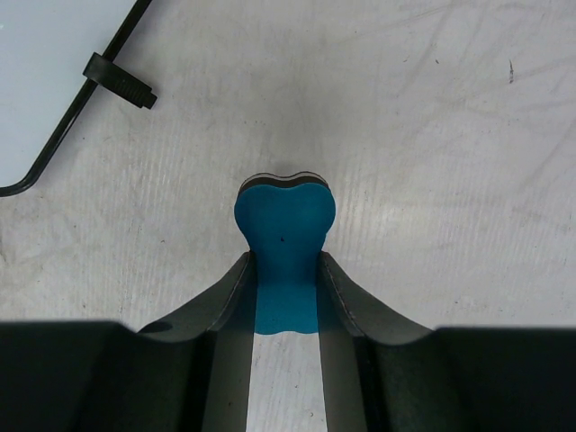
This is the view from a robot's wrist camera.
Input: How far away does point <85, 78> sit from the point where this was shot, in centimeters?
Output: 18.9 centimeters.
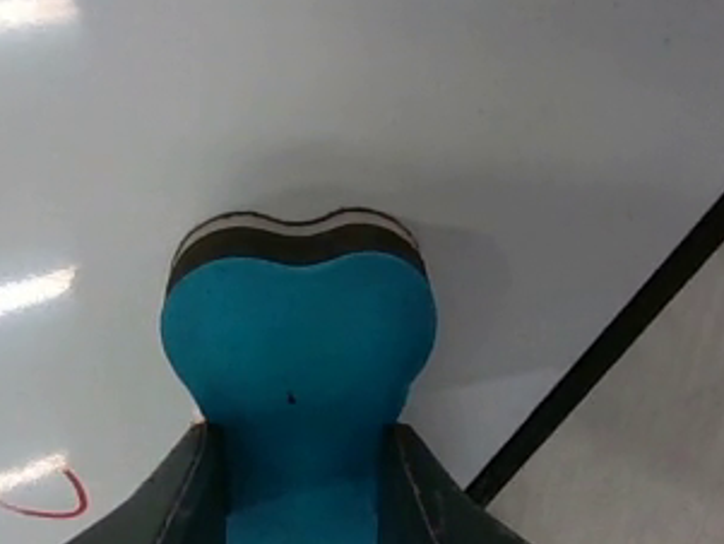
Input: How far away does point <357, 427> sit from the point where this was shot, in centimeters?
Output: 14.6 centimeters.
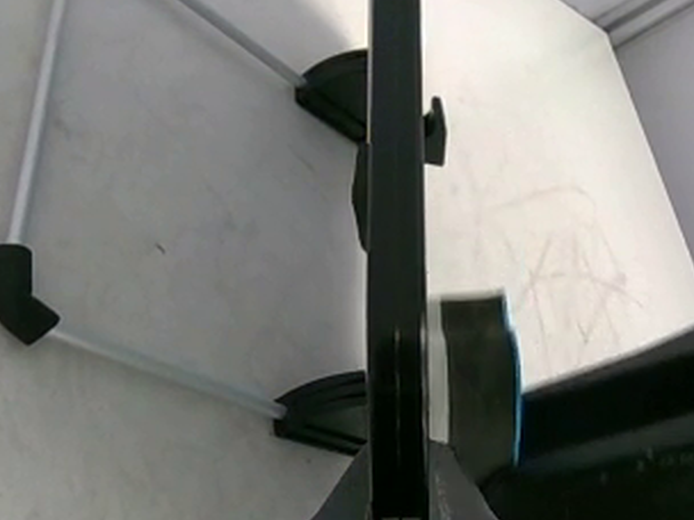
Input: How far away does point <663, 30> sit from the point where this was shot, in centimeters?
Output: 85.7 centimeters.
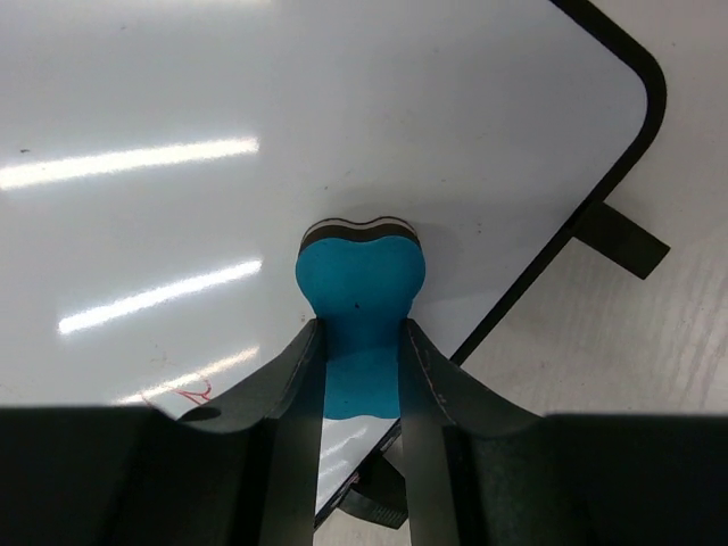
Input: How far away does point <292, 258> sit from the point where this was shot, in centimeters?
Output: 16.1 centimeters.
